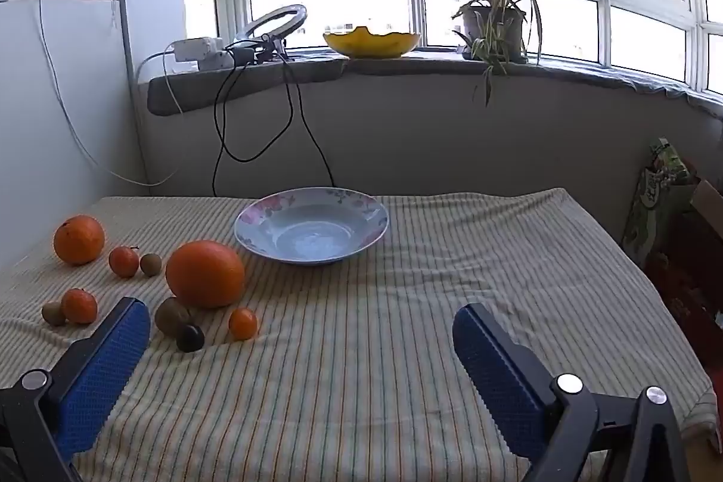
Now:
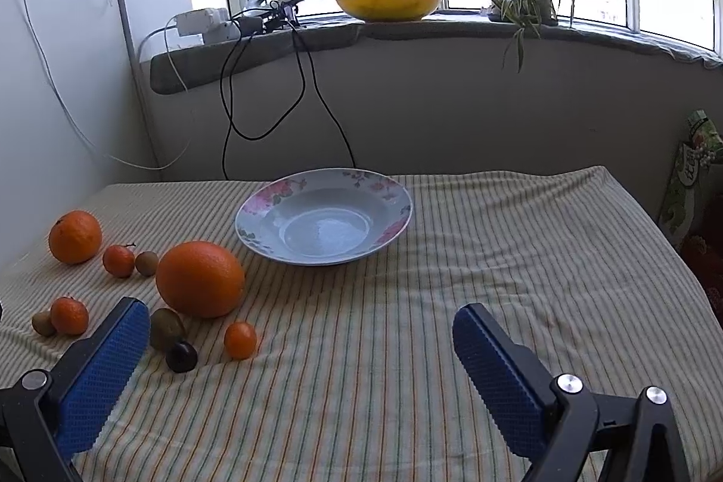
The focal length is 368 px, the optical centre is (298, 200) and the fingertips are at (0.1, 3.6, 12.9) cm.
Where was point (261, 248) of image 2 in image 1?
[258, 250]
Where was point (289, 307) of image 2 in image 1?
[283, 299]
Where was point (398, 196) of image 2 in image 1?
[376, 210]
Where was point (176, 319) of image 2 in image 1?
[184, 307]
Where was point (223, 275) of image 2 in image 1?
[228, 269]
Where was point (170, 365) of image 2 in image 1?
[180, 346]
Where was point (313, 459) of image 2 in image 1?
[311, 417]
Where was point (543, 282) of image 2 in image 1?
[504, 281]
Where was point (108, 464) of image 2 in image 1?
[123, 432]
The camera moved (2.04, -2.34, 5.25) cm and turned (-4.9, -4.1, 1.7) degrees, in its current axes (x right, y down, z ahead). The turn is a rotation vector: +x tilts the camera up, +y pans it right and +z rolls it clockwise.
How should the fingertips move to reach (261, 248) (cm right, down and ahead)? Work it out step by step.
Match in image 1: (258, 250)
Lens distortion: small
Without the rotation = (258, 250) rotated by (4.9, 4.1, -1.7) degrees = (286, 219)
Disparity in y = 219 - 248 = -29 px
Pixels from centre = 219 - 200 = 19 px
Depth = (focal length × move down - pixels from centre × move ahead) / disparity = (368 × (-2.34) - 19 × 5.25) / (-29) = (-861.12 - 99.75) / (-29) = -960.87 / (-29) = 33.1 cm
Right of the camera = (x - centre x) × depth / focal length = (261 - 298) × 33.1 / 368 = -3.3 cm
Down from the camera = (y - centre y) × depth / focal length = (248 - 200) × 33.1 / 368 = 4.3 cm
From the fingertips = (right, down, depth) - fingertips = (-3.3, 4.3, 33.1) - (0.1, 3.6, 12.9) = (-3.4, 0.7, 20.2) cm
Would the fingertips close on that exact spot? no
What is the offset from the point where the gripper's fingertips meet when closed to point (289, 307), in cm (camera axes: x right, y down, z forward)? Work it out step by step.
Match in image 1: (283, 299)
Lens distortion: small
Without the rotation = (283, 299) rotated by (4.9, 4.1, -1.7) degrees = (312, 266)
Disparity in y = 266 - 307 = -41 px
Pixels from centre = 266 - 200 = 66 px
Depth = (focal length × move down - pixels from centre × move ahead) / disparity = (368 × (-2.34) - 66 × 5.25) / (-41) = (-861.12 - 346.5) / (-41) = -1207.62 / (-41) = 29.5 cm
Right of the camera ≈ -0.7 cm
Down from the camera ≈ 8.8 cm
From the fingertips = (right, down, depth) - fingertips = (-0.7, 8.8, 29.5) - (0.1, 3.6, 12.9) = (-0.8, 5.2, 16.6) cm
Would the fingertips close on that exact spot? no
